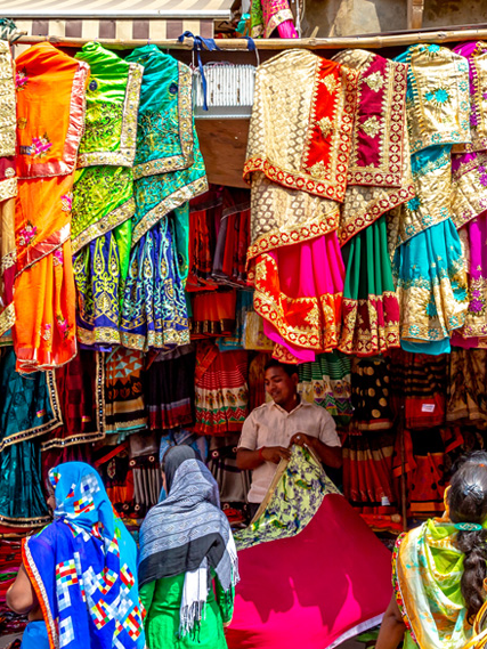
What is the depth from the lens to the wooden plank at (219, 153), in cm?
436.7
